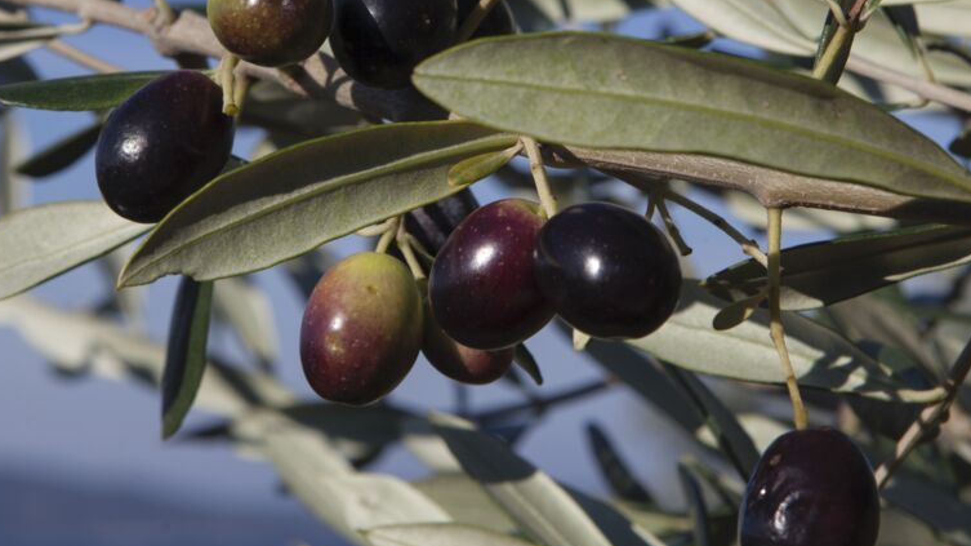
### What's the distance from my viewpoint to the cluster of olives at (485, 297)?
Approximately 237 mm

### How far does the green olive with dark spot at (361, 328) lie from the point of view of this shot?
Approximately 257 mm

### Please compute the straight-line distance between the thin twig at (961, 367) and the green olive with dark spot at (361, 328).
Approximately 73 mm

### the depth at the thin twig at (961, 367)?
Approximately 250 mm

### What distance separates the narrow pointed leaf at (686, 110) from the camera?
Approximately 205 mm

